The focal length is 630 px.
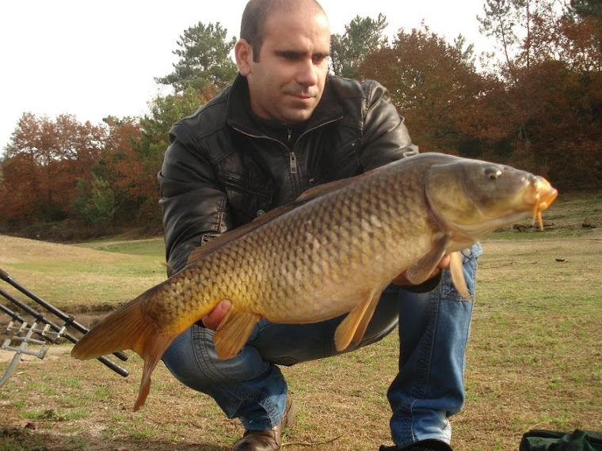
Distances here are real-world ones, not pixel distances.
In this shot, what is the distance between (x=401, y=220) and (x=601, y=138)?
19.8 metres

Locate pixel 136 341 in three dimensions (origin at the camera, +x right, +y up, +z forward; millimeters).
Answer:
(-480, -339, 1831)

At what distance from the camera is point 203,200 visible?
7.91 feet

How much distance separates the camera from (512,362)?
282 centimetres

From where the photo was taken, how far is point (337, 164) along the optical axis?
2.52 m

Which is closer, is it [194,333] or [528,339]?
[194,333]

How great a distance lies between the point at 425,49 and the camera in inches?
952

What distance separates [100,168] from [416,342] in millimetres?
37740

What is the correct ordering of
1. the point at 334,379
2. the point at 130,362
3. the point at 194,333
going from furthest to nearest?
the point at 130,362, the point at 334,379, the point at 194,333

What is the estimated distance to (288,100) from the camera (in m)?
2.42

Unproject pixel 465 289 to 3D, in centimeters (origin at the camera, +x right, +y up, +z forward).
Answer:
(45, -18, 174)

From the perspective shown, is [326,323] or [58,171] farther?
[58,171]

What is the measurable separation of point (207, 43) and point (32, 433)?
39.3 m

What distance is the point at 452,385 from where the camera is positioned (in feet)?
6.39

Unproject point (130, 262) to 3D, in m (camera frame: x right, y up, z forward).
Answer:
(-3.20, -0.69, 11.75)

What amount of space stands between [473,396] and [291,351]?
757 mm

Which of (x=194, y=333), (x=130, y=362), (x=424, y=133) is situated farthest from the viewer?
(x=424, y=133)

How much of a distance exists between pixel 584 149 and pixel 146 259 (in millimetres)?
13632

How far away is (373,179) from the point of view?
1.65m

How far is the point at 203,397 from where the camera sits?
2.74 m

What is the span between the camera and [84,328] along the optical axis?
9.36 feet

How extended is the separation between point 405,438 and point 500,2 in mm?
28005
